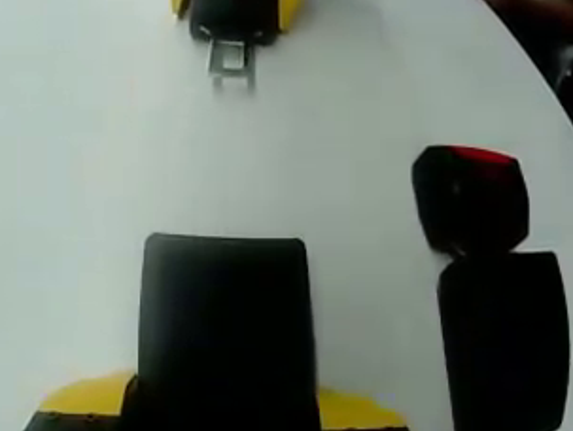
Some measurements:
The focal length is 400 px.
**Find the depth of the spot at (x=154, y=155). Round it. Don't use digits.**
Seven inches.

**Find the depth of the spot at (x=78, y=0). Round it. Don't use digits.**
Nine inches.

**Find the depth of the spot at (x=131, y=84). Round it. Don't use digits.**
Seven inches.

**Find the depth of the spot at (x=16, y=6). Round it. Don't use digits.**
Eight inches.

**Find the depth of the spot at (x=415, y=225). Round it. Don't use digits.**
Seven inches.

